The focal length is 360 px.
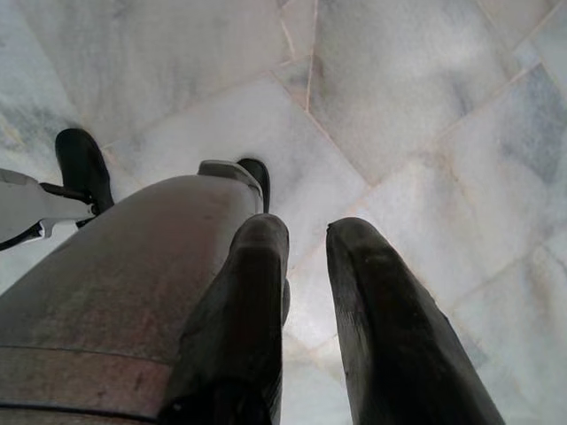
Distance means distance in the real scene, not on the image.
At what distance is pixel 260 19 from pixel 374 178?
31.9 centimetres

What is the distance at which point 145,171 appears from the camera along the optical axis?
614 mm

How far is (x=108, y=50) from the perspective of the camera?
1.889 feet

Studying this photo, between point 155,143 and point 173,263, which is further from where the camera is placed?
point 155,143

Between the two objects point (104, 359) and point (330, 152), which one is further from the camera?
point (330, 152)

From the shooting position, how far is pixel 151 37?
1.875 ft

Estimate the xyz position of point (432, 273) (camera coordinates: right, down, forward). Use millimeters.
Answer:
(278, 122, 652)

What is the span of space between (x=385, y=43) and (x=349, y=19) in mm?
70

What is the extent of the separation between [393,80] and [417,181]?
17.5 cm

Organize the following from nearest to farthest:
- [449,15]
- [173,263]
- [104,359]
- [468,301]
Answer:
1. [104,359]
2. [173,263]
3. [449,15]
4. [468,301]

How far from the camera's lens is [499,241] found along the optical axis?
642 millimetres

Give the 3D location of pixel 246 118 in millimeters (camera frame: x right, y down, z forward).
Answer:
(-58, -148, 596)

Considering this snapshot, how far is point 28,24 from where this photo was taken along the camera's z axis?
0.569m

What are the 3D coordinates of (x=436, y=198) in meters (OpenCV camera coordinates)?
(0.272, -0.014, 0.625)

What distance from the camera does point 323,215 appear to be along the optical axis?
628 mm

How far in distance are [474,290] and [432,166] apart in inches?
9.91

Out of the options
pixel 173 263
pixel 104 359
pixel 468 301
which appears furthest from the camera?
pixel 468 301

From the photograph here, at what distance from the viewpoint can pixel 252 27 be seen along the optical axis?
0.569m

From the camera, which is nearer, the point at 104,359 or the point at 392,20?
the point at 104,359

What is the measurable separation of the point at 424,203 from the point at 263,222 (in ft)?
1.964

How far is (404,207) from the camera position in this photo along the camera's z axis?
627mm

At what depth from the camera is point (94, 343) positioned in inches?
3.38

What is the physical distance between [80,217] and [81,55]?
270 millimetres
